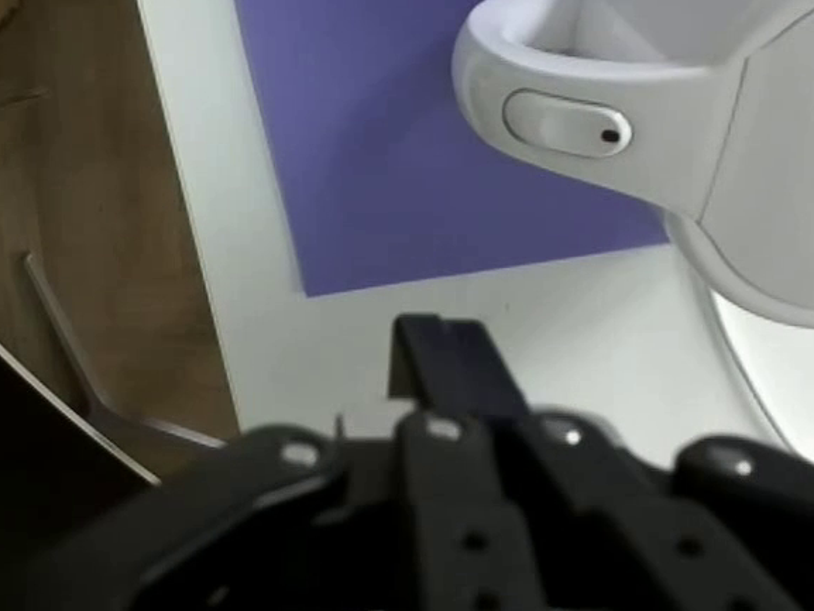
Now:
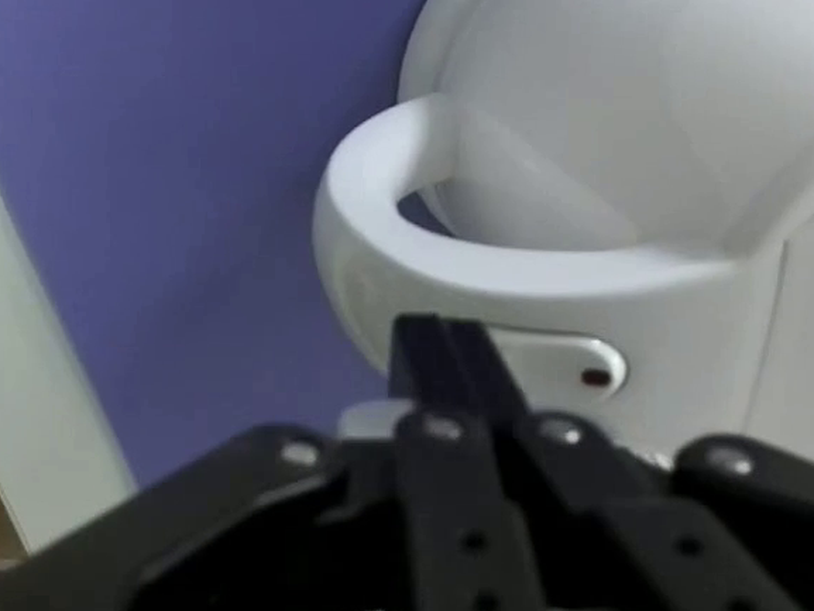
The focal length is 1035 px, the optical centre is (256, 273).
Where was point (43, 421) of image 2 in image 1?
[240, 208]
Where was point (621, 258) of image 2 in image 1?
[643, 65]
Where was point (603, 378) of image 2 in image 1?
[615, 137]
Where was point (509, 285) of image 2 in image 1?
[566, 71]
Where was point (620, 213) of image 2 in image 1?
[661, 50]
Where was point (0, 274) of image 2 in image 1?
[229, 88]
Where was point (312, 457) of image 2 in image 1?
on the gripper
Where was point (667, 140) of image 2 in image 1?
[700, 2]
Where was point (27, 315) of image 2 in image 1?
[242, 123]
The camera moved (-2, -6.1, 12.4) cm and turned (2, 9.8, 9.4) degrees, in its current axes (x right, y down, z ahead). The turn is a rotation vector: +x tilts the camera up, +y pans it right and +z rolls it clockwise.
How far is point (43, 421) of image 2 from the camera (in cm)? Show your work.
Match in image 1: (240, 208)
Lens distortion: small
With the camera's turn undone = (240, 208) rotated by (-2, -9.8, -9.4) degrees = (54, 262)
Disparity in y = 262 − 421 = -159 px
Pixels from centre = 262 − 273 = -11 px
Depth = (focal length × move down − pixels from centre × move ahead) / disparity = (1035 × (-6.1) − (-11) × 12.4) / (-159) = (-6313.5 − (-136.4)) / (-159) = -6177.1 / (-159) = 38.8 cm
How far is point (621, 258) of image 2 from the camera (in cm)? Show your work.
Match in image 1: (643, 65)
Lens distortion: small
With the camera's turn undone = (643, 65) rotated by (-2, -9.8, -9.4) degrees = (417, 67)
Disparity in x = 417 − 621 = -204 px
Pixels from centre = 417 − 256 = 161 px
Depth = (focal length × move right − pixels from centre × move ahead) / disparity = (1035 × (-2) − 161 × 12.4) / (-204) = (-2070 − 1996.4) / (-204) = -4066.4 / (-204) = 19.9 cm
